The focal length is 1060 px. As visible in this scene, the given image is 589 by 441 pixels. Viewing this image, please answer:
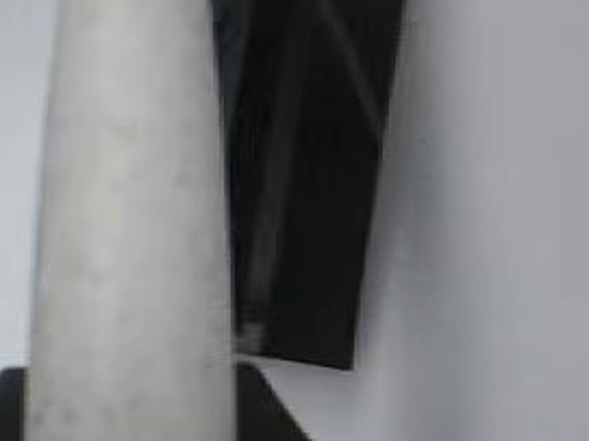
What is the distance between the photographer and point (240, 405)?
0.105m

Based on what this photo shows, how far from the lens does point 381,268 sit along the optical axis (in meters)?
0.363

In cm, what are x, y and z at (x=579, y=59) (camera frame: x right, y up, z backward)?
(9.4, 5.4, -37.8)

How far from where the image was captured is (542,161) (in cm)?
37.1

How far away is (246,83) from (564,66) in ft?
0.537

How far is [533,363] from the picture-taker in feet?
1.180

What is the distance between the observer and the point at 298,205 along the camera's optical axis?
36.0 centimetres

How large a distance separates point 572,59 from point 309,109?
102 millimetres

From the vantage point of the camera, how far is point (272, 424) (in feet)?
0.333

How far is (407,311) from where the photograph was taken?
36.1 centimetres

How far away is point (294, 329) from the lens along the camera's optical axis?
35.4 cm

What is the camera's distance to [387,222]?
36.6 centimetres

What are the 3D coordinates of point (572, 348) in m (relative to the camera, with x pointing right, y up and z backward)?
(0.088, -0.041, -0.361)

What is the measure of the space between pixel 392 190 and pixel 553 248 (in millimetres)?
55

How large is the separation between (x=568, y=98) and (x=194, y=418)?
309 millimetres

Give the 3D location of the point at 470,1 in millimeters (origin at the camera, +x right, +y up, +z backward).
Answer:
(59, 75, -380)
